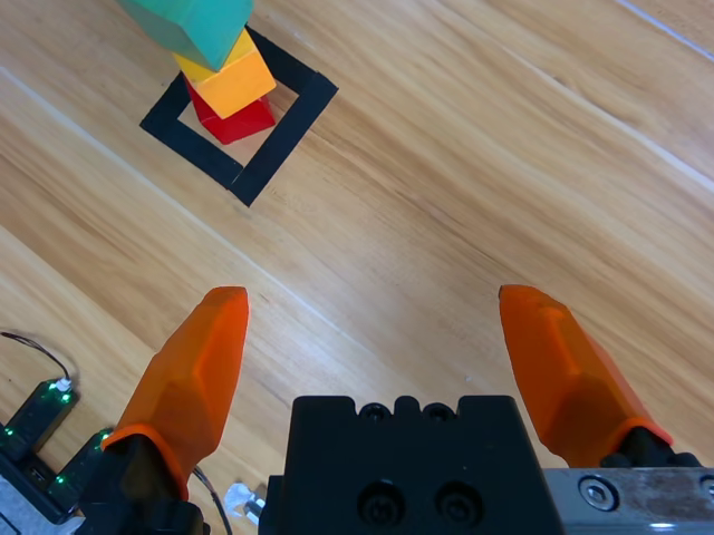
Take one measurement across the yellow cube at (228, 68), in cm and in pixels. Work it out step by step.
Actual span ≈ 3.7 cm
Edge pixels: (195, 88), (258, 51)
Span in the image = √((258 - 195)² + (88 - 51)²) = 73 px
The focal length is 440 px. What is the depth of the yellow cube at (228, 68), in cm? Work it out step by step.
Distance = focal length × actual span / span in the image = 440 × 3.7 / 73 = 22.3 cm
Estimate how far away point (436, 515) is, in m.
0.064
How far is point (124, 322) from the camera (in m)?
0.303
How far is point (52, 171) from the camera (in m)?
0.313
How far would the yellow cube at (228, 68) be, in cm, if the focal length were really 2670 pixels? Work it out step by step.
Distance = focal length × actual span / span in the image = 2670 × 3.7 / 73 = 135.3 cm
